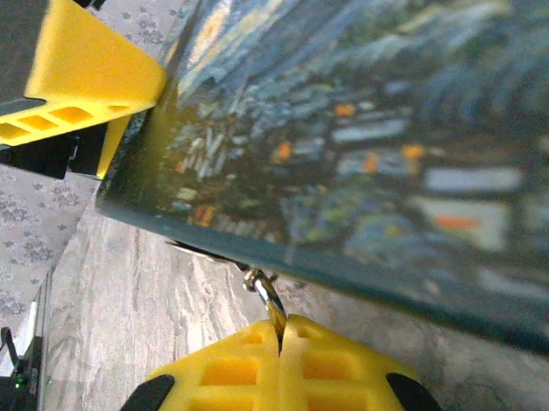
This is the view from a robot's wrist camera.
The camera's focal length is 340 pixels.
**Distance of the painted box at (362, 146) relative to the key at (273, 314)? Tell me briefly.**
6.8 cm or so.

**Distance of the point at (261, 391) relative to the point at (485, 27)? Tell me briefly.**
6.0 cm or so.

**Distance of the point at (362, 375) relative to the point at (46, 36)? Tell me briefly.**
12.3 cm or so.

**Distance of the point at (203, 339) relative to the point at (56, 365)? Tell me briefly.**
29.0 cm or so.

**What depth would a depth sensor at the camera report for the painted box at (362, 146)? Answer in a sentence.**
The camera is 3.3 cm from the painted box at (362, 146).

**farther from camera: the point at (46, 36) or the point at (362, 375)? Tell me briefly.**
Farther: the point at (46, 36)

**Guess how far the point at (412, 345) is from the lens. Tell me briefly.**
Around 9.7 cm.

